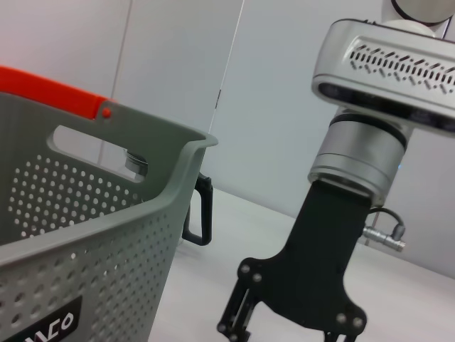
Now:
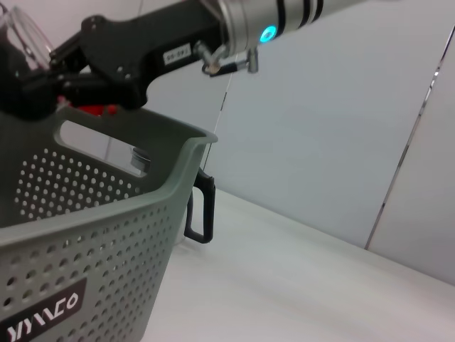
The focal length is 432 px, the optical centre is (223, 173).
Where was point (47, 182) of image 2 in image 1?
[42, 190]
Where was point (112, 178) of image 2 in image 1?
[109, 184]
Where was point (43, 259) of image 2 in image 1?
[32, 280]
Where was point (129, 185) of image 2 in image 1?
[126, 191]
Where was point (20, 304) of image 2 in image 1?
[10, 329]
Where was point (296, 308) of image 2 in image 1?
hidden
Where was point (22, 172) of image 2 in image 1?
[15, 180]
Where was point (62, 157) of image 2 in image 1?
[56, 163]
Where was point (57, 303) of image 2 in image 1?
[51, 325]
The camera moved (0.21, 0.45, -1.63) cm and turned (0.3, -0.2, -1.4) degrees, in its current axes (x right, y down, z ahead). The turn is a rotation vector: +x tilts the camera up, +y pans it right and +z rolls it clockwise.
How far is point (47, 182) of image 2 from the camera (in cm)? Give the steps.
Match in image 1: (42, 190)
Lens distortion: small
Without the rotation = (42, 190) rotated by (-0.3, 0.2, 1.4) degrees = (43, 188)
Shift in y = 188 − 182 = 6 px, too small to triangulate
Depth by eye ≈ 44.0 cm
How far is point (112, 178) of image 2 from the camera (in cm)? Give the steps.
Match in image 1: (109, 184)
Lens distortion: small
Without the rotation = (109, 184) rotated by (-0.3, 0.2, 1.4) degrees = (110, 183)
Shift in y = 183 − 178 = 5 px, too small to triangulate
Depth by eye ≈ 41.8 cm
